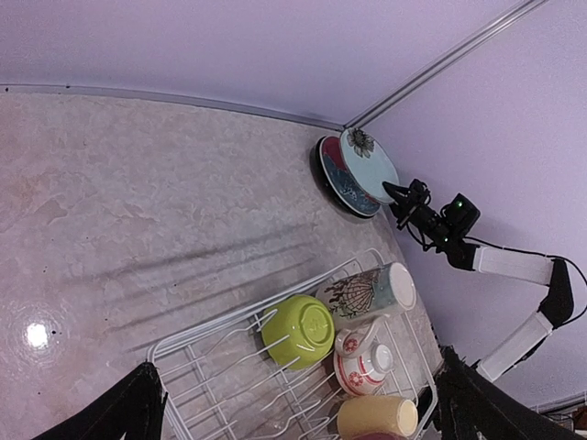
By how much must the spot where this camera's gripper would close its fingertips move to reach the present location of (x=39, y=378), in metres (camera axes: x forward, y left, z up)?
(0.135, 0.259, -0.109)

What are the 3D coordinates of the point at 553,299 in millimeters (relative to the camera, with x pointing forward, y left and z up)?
(477, -505, -153)

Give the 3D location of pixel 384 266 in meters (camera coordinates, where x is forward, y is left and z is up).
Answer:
(0.447, -0.129, -0.065)

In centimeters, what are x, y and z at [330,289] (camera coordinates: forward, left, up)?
(49.6, -5.7, -10.7)

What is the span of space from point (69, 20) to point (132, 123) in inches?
7.51

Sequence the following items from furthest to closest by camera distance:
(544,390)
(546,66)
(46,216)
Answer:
1. (544,390)
2. (546,66)
3. (46,216)

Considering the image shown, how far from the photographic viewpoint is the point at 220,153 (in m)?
0.543

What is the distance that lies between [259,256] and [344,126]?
2.055 ft

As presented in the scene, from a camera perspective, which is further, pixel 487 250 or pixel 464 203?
pixel 464 203

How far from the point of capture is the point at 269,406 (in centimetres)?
39.4

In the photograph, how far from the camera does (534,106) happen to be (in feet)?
2.059

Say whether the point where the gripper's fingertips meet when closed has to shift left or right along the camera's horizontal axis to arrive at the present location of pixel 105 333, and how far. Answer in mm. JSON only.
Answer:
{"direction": "left", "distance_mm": 210}

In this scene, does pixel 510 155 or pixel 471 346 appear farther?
pixel 471 346

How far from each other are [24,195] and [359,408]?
1.694ft

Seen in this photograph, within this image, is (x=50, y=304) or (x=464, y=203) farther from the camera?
(x=464, y=203)

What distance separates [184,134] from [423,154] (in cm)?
64.8

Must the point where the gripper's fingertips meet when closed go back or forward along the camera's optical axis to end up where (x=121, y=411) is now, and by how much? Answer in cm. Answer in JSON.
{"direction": "back", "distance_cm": 2.6}

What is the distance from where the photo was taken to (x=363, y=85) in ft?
2.604

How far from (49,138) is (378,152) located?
70.1 centimetres

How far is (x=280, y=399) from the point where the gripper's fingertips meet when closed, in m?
0.375

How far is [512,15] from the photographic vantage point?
60.0 cm

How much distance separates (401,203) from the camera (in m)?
0.705

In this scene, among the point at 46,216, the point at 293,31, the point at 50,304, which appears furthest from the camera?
the point at 293,31

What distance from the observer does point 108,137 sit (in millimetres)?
402

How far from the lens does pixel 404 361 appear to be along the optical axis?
648mm

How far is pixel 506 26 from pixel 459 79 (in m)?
0.217

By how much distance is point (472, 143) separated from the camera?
0.755 meters
